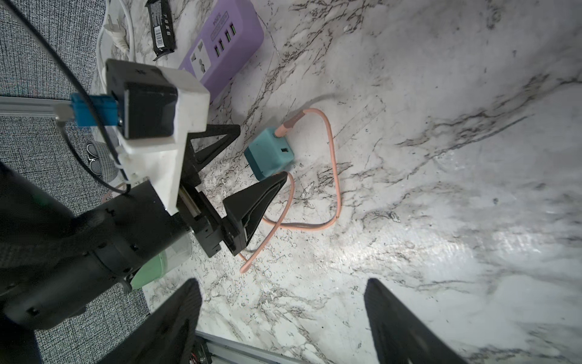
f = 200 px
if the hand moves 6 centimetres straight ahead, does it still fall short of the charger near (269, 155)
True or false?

True.

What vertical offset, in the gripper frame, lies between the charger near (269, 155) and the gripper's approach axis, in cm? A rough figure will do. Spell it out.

One centimetre up.

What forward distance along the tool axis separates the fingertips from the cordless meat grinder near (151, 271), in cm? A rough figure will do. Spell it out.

Twenty centimetres.

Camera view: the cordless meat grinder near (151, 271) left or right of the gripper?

Left.

